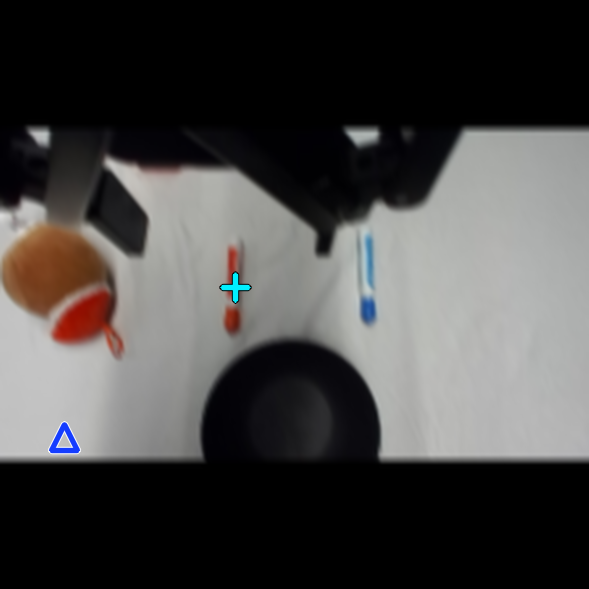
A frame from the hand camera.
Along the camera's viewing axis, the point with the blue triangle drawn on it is 363 millimeters out.
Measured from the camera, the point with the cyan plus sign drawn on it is 392 millimeters away.
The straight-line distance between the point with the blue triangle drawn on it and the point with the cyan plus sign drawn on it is 258 millimeters.
